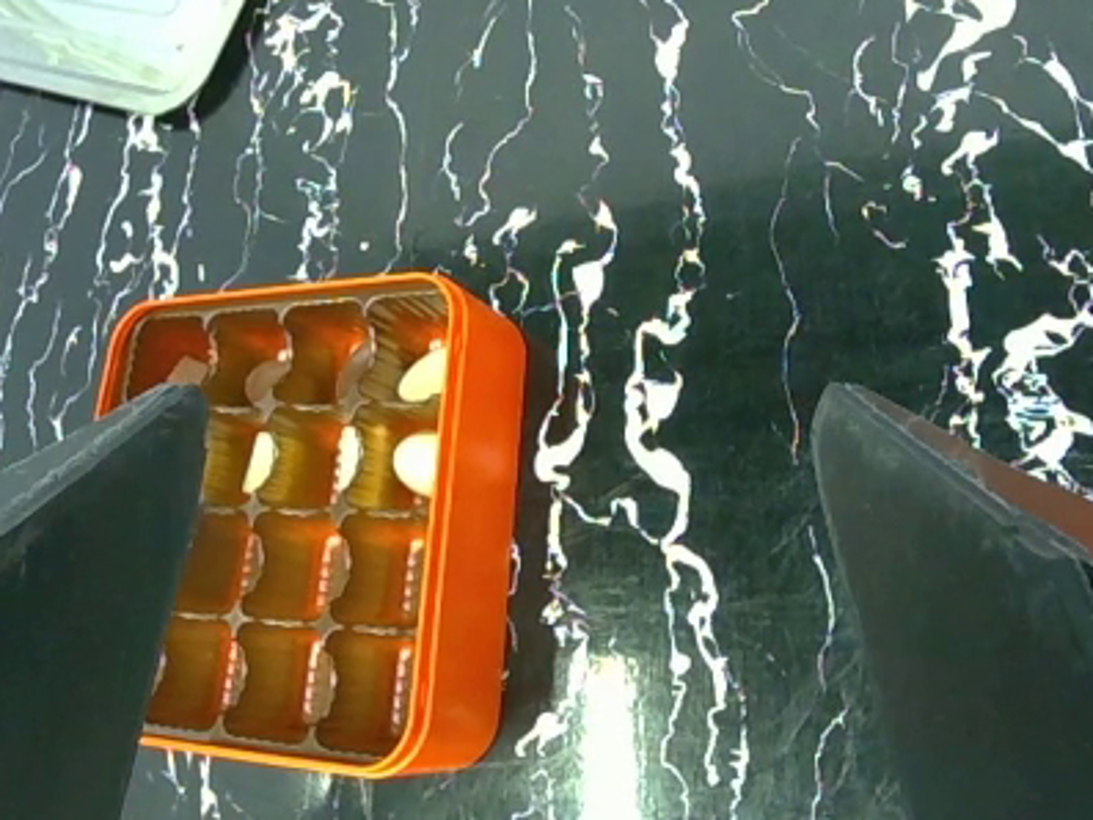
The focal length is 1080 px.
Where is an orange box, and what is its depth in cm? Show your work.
Pixel: (337, 626)
Endpoints: (311, 284), (311, 769)
Span in pixels = 769 − 284 = 485 px
Actual span ≈ 18.5 cm
Distance = focal length × actual span / span in pixels = 1080 × 18.5 / 485 = 41.2 cm
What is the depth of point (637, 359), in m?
0.433
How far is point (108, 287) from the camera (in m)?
0.591
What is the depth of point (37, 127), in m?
0.671
